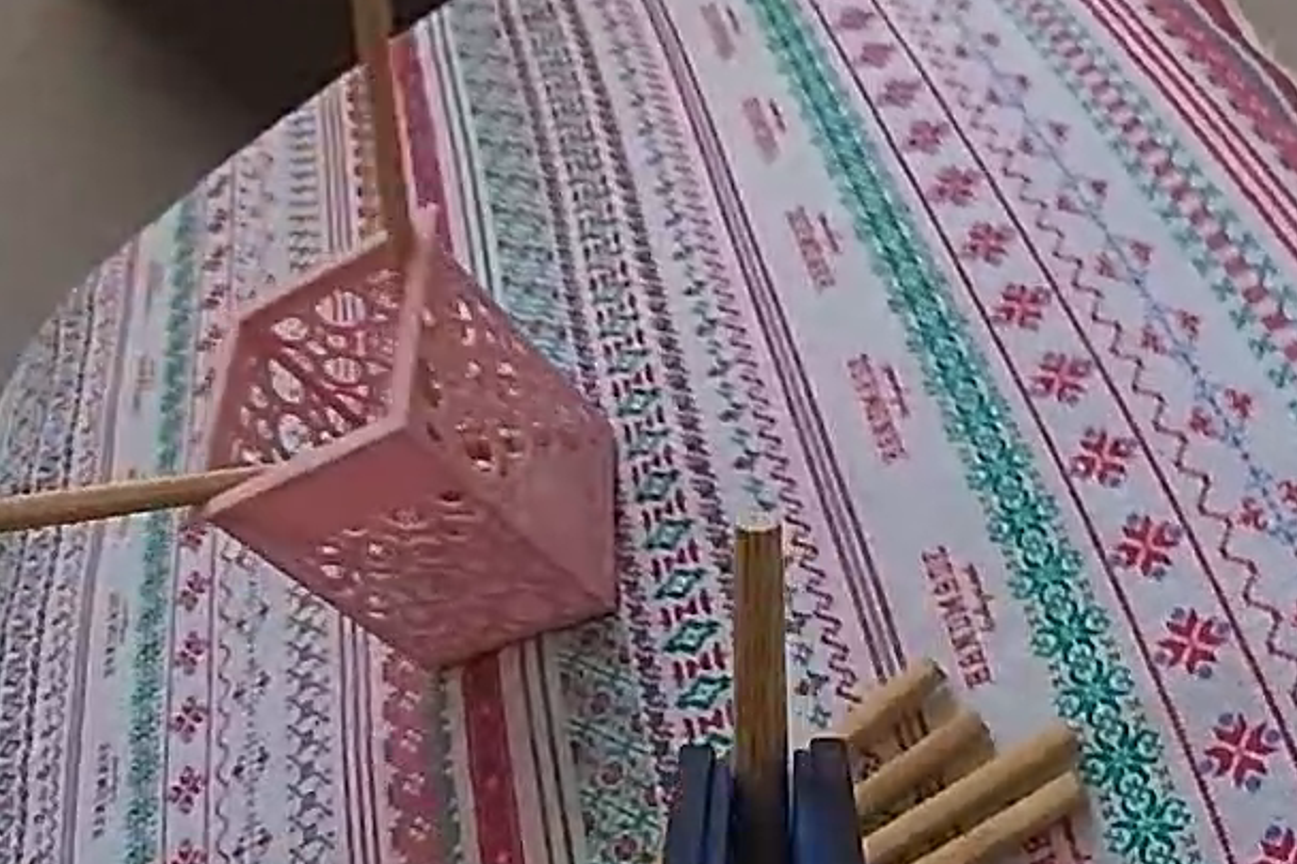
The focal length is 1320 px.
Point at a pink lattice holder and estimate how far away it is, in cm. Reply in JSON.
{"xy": [436, 496], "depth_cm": 31.8}
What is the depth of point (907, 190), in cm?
40.5
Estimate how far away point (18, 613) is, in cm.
51.9
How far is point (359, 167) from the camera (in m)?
0.56
